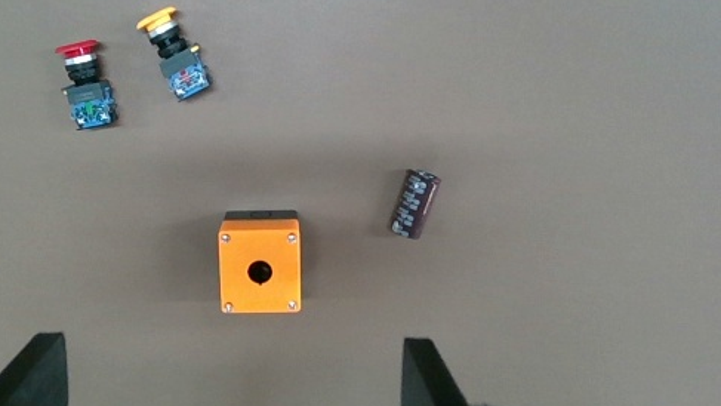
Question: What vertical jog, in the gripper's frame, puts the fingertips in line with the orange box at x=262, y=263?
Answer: You'd move 90mm down.

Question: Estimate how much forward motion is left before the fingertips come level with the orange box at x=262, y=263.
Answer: 349mm more.

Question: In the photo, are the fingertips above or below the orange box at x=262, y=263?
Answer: In the photo, the fingertips are below the orange box at x=262, y=263.

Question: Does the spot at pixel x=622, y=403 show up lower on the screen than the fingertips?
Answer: Yes.

